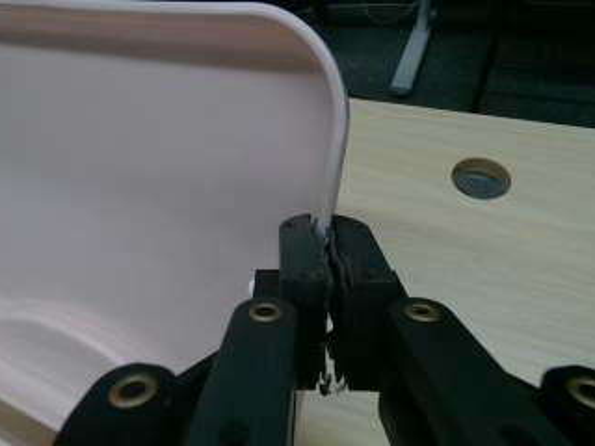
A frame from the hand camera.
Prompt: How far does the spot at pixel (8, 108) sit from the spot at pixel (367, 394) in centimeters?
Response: 26.1

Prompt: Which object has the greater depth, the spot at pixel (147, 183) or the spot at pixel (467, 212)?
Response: spot at pixel (467, 212)

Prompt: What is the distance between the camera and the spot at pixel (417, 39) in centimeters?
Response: 149.9

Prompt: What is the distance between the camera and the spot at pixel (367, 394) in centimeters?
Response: 27.1

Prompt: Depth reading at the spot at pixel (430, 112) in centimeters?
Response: 42.0

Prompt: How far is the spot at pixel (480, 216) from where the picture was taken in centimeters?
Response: 34.2

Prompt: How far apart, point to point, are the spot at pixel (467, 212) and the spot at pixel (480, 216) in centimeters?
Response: 1.1

